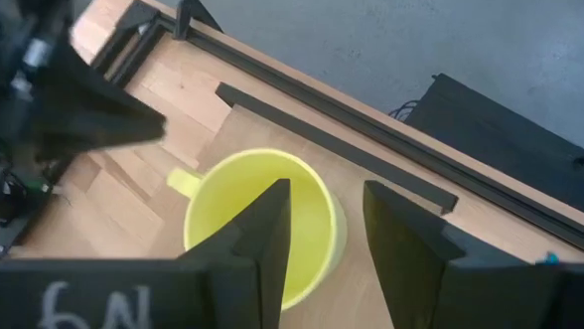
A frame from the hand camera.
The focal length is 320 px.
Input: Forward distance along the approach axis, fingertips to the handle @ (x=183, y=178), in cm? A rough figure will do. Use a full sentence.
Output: The axial distance from the jaws to the handle @ (x=183, y=178) is 9 cm.
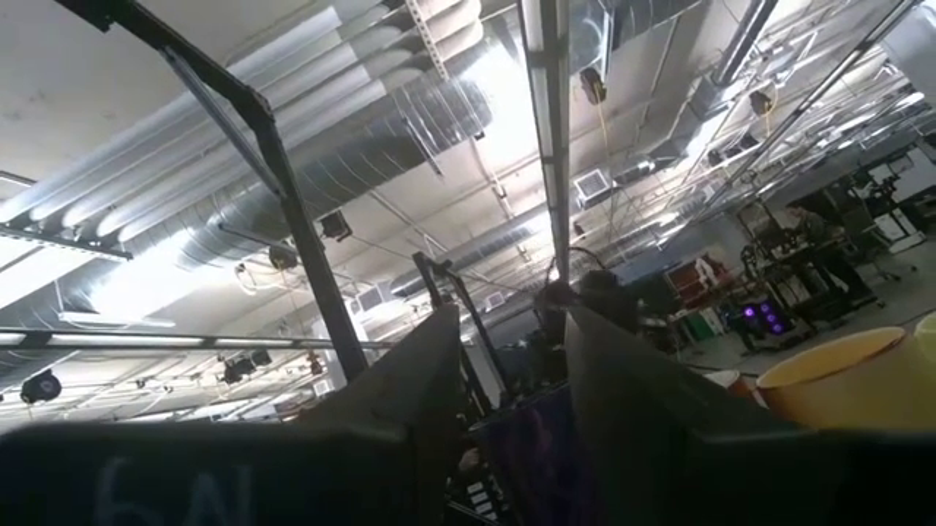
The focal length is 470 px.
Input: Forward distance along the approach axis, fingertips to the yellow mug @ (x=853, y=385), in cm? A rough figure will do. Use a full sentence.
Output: The axial distance from the jaws to the yellow mug @ (x=853, y=385) is 13 cm.
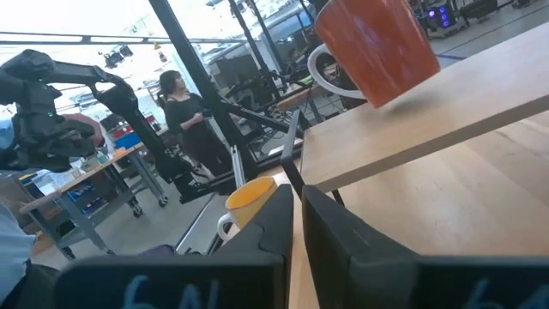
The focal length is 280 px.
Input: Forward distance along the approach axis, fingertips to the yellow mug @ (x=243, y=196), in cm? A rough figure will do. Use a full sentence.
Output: The axial distance from the jaws to the yellow mug @ (x=243, y=196) is 31 cm.
